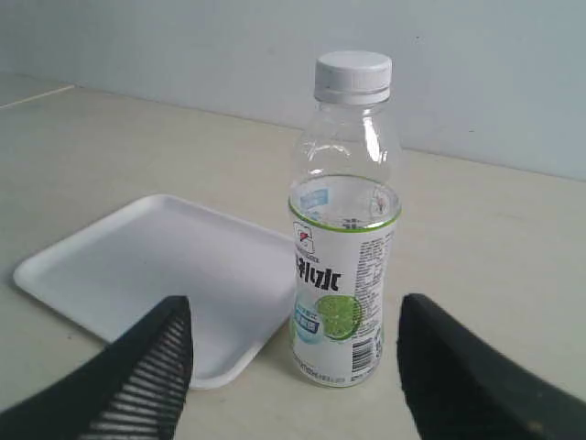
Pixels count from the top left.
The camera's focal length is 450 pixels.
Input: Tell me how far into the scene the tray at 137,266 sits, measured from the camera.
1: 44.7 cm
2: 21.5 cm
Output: 1: 44.7 cm
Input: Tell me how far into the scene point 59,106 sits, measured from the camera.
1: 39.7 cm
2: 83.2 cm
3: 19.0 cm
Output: 2: 83.2 cm
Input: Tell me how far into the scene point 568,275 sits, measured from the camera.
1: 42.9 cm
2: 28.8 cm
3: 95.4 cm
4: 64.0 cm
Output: 1: 42.9 cm
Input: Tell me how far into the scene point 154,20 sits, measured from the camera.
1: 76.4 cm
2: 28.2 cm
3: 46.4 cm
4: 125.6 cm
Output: 1: 76.4 cm
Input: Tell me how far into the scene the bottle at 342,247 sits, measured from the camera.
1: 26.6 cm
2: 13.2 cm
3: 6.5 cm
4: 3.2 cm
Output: 1: 26.6 cm
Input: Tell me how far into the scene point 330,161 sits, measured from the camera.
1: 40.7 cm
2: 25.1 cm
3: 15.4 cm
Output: 2: 25.1 cm
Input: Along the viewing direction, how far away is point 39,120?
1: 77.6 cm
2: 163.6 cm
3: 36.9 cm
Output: 1: 77.6 cm
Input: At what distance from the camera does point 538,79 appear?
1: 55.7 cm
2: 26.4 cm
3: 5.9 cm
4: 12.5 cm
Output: 1: 55.7 cm
